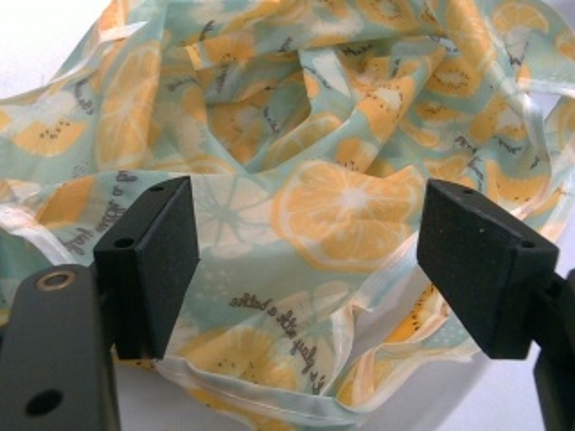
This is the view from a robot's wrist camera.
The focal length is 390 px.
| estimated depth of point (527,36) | 22.0 centimeters |
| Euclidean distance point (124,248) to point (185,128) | 13.2 centimeters |
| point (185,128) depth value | 19.4 centimeters |
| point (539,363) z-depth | 7.4 centimeters |
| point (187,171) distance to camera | 18.3 centimeters |
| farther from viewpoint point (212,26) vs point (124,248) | point (212,26) |
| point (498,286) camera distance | 7.9 centimeters |
